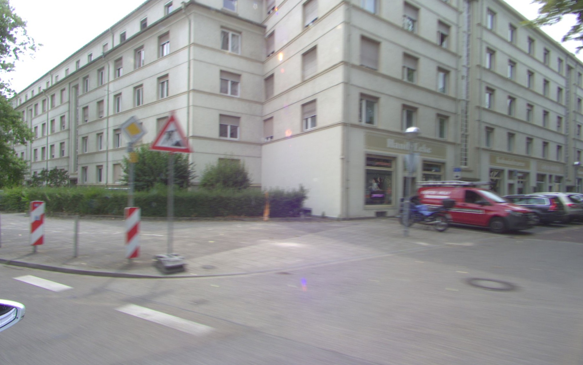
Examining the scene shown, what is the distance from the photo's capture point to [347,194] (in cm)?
1561

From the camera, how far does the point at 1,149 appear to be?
2467 cm

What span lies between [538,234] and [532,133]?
69.0 feet

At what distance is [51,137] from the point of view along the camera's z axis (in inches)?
1520

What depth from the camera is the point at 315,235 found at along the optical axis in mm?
10148

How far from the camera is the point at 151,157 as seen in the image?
640 inches

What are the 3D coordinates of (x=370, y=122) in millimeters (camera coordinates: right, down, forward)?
(4522, -3283, 17251)

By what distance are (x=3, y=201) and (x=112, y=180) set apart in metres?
7.94

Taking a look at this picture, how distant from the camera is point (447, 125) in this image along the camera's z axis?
21.1 meters

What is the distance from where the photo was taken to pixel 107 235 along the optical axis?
976 centimetres

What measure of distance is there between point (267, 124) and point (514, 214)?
16384mm

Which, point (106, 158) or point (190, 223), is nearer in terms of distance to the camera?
point (190, 223)

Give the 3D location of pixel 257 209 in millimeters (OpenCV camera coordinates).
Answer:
(-1571, 1208, 13995)

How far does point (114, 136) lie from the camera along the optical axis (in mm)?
27677

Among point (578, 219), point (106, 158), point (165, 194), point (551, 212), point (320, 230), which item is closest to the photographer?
point (320, 230)

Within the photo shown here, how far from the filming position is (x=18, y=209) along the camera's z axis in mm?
18768

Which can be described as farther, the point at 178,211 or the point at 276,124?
the point at 276,124

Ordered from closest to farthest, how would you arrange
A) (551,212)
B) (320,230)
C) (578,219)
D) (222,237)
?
(222,237) < (320,230) < (551,212) < (578,219)

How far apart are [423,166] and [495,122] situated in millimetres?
10337

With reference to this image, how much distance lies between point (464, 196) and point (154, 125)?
21366mm

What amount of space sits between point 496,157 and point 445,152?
7.11 m

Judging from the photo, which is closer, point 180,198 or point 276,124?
point 180,198

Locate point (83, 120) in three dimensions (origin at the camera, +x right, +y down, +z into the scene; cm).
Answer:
(-2209, -631, 3228)
